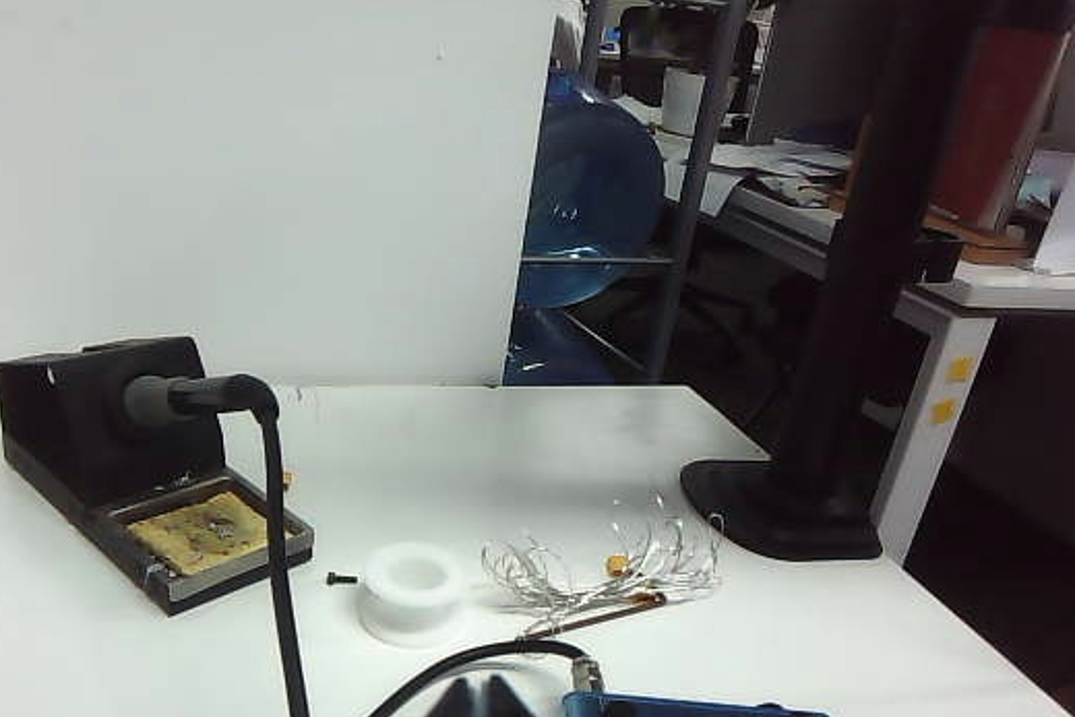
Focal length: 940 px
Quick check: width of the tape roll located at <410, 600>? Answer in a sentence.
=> The tape roll located at <410, 600> has a width of 42 mm.
